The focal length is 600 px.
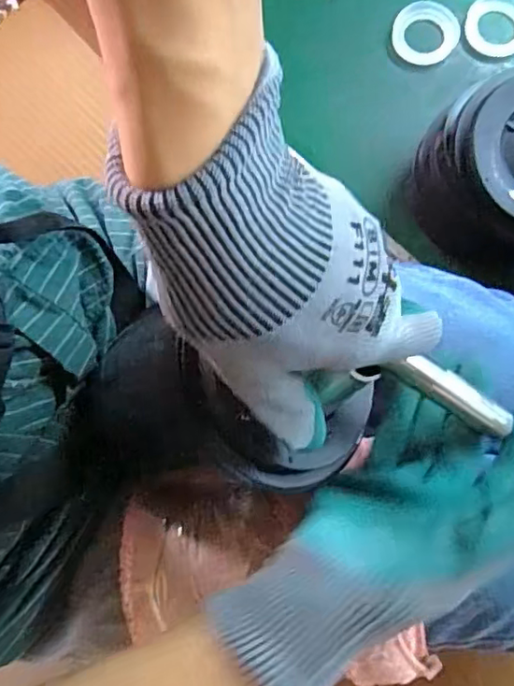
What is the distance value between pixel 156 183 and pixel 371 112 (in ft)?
1.405

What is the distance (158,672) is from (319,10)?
551mm

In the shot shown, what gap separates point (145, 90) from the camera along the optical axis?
141mm

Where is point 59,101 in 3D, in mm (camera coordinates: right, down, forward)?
(-193, -238, 577)

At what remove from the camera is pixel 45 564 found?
1.296 ft

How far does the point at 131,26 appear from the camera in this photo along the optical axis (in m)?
0.130

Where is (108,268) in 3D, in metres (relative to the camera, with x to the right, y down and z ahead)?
(-0.100, -0.052, 0.410)

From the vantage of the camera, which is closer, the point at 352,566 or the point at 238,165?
the point at 238,165

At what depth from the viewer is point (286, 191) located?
187mm

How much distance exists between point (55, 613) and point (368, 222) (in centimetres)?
32.6

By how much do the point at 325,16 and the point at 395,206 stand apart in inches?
8.31

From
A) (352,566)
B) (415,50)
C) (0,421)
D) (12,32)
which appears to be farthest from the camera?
(12,32)

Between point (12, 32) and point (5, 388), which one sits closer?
point (5, 388)

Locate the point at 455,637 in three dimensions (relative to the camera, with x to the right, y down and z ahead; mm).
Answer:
(113, 165, 347)

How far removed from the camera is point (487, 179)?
1.286 feet

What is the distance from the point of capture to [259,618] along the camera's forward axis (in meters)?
0.271

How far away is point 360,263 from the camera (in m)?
0.217

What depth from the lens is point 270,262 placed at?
188 millimetres

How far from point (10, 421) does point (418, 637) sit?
27.0cm

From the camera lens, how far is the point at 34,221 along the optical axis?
14.90 inches

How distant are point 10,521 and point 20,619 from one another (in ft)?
0.230

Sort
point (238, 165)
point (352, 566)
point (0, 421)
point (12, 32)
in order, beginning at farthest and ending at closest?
1. point (12, 32)
2. point (0, 421)
3. point (352, 566)
4. point (238, 165)

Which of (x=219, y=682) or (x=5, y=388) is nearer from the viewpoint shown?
(x=219, y=682)
